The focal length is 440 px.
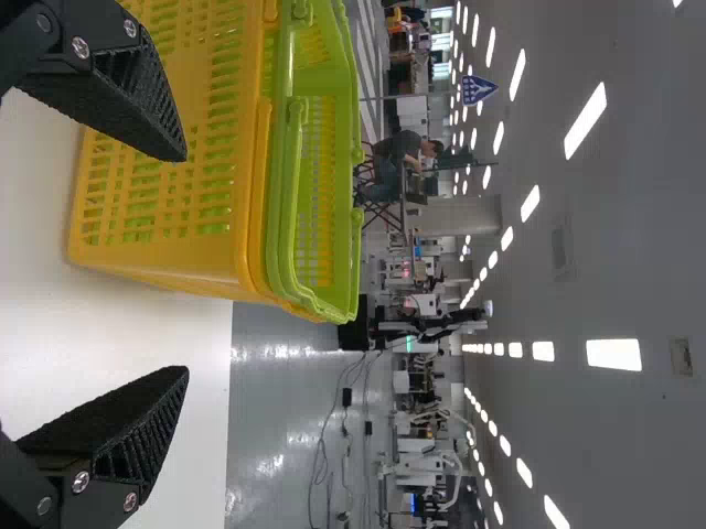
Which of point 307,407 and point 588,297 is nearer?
point 307,407

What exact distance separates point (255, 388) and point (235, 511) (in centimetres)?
62.4

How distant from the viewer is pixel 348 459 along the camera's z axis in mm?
4815

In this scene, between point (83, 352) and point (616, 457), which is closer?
point (83, 352)

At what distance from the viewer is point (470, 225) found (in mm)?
7576

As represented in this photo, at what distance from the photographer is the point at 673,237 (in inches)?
122.15

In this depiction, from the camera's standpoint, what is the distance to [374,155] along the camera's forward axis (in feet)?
16.587

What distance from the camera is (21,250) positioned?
0.332 m

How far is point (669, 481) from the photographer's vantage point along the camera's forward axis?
328.9 centimetres

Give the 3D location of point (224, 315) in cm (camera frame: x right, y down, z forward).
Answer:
(-20.0, 8.1, 65.0)

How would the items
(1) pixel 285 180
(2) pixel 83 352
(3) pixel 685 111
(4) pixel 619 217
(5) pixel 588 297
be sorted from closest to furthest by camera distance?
(1) pixel 285 180 → (2) pixel 83 352 → (3) pixel 685 111 → (4) pixel 619 217 → (5) pixel 588 297

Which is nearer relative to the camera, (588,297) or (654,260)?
(654,260)

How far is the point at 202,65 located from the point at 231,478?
7.314 feet

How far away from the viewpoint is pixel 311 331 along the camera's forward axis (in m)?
3.662

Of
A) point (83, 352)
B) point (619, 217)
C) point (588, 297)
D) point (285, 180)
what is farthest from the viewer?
point (588, 297)

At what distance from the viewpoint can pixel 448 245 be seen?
26.966 feet

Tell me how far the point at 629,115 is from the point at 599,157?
671 mm

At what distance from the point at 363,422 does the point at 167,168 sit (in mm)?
5940

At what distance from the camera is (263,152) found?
31.5 centimetres

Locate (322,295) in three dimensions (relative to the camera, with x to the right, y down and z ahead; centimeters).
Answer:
(-4.3, 4.1, 52.7)

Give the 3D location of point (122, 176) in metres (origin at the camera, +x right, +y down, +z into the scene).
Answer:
(-0.195, -0.071, 0.359)

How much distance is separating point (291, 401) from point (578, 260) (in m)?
3.668

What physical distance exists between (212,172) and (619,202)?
14.435ft
